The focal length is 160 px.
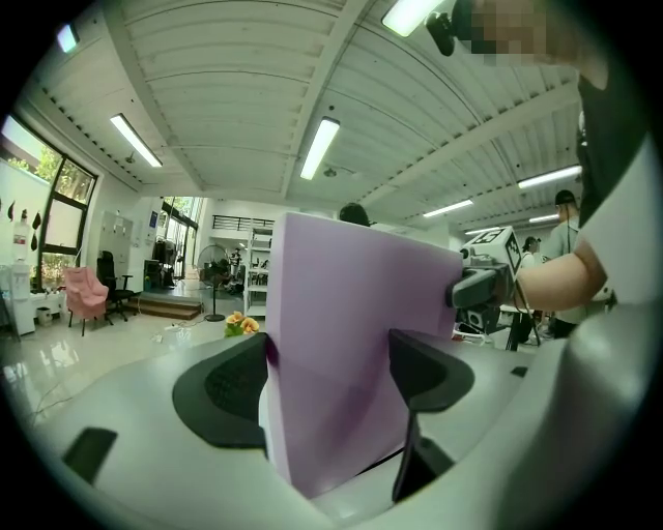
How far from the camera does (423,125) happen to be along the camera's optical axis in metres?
1.423

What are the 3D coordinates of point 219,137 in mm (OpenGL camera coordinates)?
(-1581, 1769, -1631)

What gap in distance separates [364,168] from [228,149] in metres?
2.302

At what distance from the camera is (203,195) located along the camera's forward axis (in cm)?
293.3

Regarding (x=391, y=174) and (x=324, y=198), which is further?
(x=324, y=198)

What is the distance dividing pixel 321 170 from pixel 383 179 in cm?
122.9

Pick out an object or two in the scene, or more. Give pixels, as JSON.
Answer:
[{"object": "folder", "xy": [352, 353]}]

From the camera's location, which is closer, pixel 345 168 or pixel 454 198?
pixel 345 168

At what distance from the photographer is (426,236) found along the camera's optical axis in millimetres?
4782

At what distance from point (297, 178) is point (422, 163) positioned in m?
2.288

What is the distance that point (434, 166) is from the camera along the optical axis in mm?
1930

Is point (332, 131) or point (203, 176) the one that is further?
point (203, 176)

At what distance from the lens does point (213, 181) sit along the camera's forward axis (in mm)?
2788

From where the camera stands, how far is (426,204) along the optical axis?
3561 millimetres

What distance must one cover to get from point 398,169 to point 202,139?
10.574 feet

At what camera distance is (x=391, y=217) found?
4.524 m

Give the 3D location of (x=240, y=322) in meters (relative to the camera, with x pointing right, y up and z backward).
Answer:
(-0.244, -0.177, -0.385)

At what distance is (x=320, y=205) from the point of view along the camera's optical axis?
3.826 m
